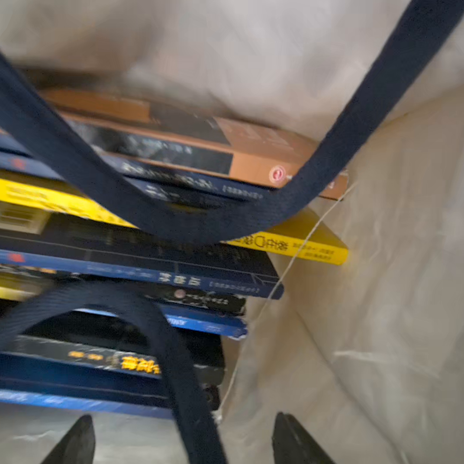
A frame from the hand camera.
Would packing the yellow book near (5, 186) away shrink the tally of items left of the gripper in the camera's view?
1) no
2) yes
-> 2)
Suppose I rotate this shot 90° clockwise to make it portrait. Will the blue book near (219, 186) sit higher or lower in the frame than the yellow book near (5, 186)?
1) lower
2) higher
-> 1)
